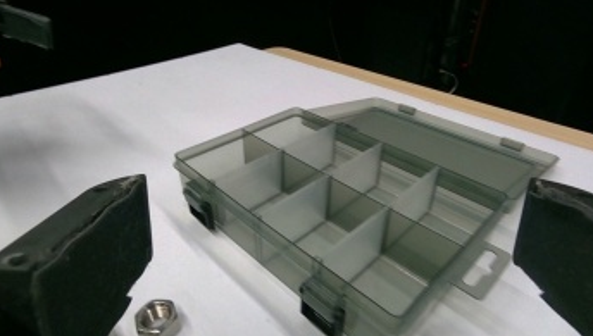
In this image, the depth of the surface at (x=561, y=99) is roughly fifty inches.
Looking through the camera, the surface at (x=281, y=154) is about eleven inches away.
Along the camera's viewing axis, the surface at (x=174, y=176) is thirteen inches out.
In camera coordinates, the surface at (x=568, y=38) has a depth of forty-seven inches.
